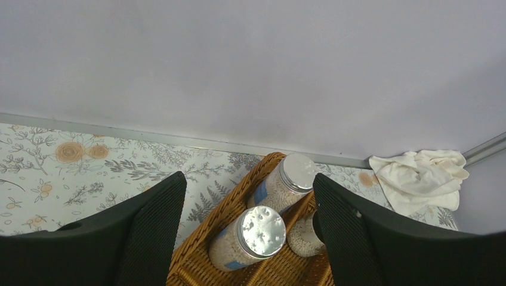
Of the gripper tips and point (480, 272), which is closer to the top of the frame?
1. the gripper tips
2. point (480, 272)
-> 1. the gripper tips
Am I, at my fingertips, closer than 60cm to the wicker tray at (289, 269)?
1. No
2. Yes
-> 2. Yes
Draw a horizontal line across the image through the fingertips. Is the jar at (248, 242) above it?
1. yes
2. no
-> 2. no
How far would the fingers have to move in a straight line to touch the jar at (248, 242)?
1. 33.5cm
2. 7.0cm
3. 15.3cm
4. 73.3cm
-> 3. 15.3cm
